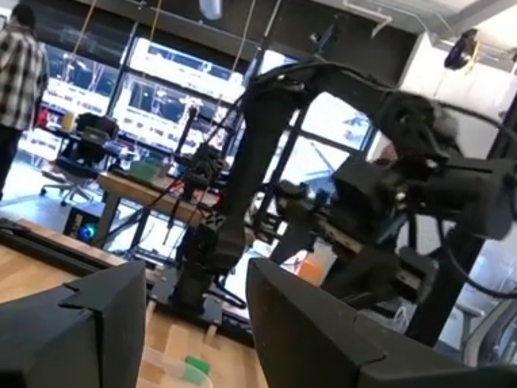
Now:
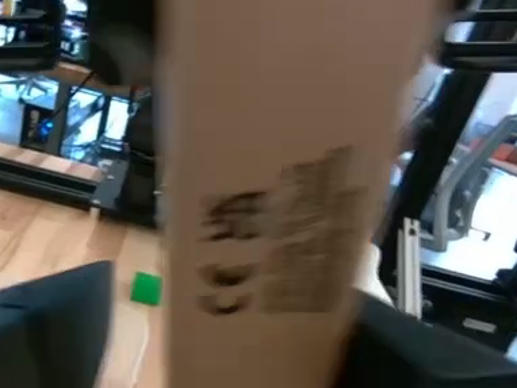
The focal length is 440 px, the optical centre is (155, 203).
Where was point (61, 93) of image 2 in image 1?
[111, 203]
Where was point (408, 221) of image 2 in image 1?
hidden
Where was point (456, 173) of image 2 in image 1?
[484, 326]
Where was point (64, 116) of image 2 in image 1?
[109, 224]
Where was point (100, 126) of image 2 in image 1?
[135, 237]
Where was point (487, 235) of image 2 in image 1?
out of view
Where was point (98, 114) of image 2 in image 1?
[134, 225]
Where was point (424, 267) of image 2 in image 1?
out of view
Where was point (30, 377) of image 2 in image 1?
on the gripper
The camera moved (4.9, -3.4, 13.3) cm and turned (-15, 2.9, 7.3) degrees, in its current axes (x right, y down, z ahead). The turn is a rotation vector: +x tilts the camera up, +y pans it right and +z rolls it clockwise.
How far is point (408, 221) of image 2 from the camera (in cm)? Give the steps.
Same point in image 1: hidden, so can't triangulate
Depth ≈ 60.7 cm
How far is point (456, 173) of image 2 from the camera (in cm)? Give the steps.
Same point in image 1: (484, 326)
Lens distortion: small
Corrected for the turn = (484, 326) rotated by (15, -2.9, -7.3) degrees = (448, 167)
Parallax in x = 448 - 456 = -8 px, too small to triangulate
Depth ≈ 241.3 cm
